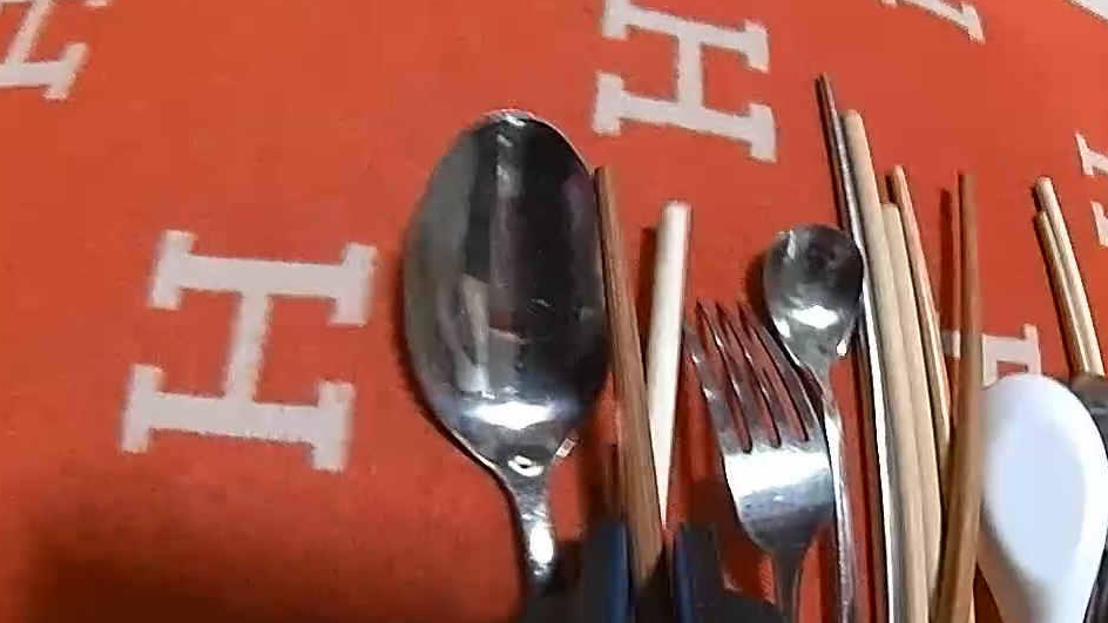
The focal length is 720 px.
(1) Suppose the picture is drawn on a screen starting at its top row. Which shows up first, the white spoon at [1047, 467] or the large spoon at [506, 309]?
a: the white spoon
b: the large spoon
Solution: b
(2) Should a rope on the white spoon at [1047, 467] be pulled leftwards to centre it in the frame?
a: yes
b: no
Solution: a
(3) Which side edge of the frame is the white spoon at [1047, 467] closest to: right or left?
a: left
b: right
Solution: b
